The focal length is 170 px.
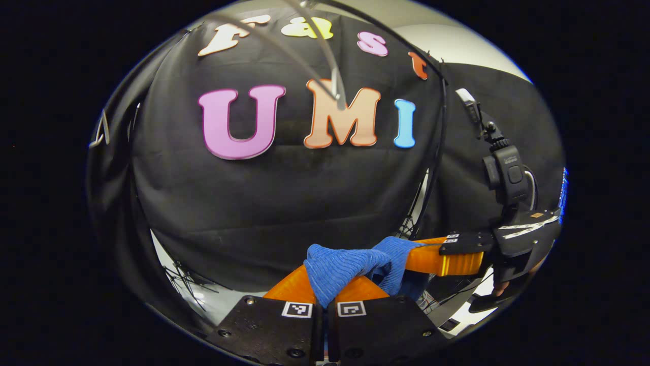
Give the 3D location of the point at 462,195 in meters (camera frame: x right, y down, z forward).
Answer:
(0.760, 0.060, 0.654)

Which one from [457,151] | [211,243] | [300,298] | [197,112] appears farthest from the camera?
[457,151]

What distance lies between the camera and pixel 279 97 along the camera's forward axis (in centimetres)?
45.7

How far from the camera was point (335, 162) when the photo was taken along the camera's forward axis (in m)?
0.626

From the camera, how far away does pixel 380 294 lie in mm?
79

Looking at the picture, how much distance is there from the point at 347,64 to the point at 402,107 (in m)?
0.343

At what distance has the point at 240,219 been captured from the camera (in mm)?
539

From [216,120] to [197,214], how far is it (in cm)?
38.8

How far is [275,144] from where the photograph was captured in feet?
1.706

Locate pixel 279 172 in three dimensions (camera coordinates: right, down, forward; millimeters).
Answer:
(-159, -55, 552)

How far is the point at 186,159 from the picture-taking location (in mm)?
407

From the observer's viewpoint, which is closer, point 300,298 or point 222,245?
point 300,298

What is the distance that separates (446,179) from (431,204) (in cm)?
17.4

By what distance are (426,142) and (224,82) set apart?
92.0 cm

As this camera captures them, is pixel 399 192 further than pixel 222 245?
Yes

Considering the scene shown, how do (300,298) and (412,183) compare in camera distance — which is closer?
(300,298)

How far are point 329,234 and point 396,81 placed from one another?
0.934 metres

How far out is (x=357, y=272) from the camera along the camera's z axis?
0.102m

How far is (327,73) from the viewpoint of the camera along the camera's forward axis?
473 millimetres

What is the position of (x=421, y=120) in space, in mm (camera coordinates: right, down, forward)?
(485, -375, 651)

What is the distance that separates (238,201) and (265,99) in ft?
1.353

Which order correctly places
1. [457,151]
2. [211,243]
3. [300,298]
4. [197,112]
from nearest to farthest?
[300,298]
[197,112]
[211,243]
[457,151]

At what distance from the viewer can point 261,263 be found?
0.644 metres
